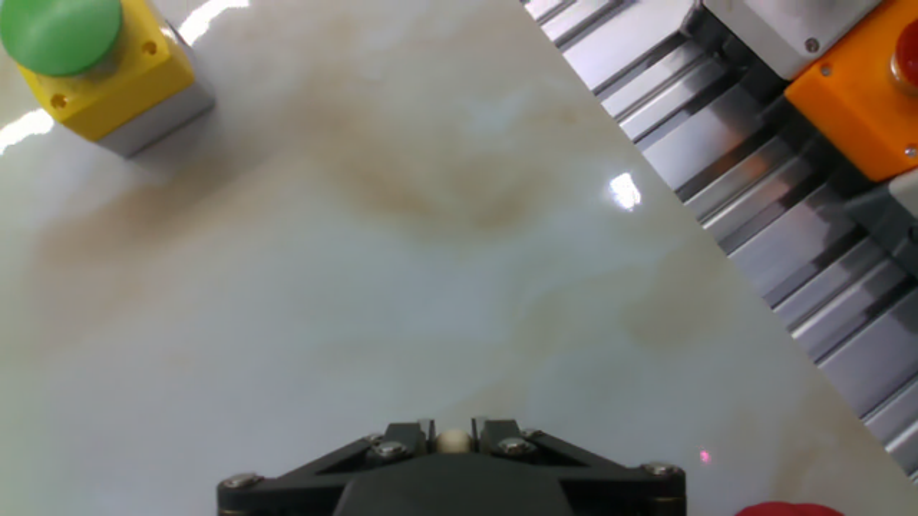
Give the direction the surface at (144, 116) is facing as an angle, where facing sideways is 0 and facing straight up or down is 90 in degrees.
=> 2°
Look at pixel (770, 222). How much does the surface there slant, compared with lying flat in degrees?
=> 0°
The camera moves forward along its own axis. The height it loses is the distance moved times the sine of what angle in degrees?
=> 81°
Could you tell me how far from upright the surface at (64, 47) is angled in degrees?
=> 82°
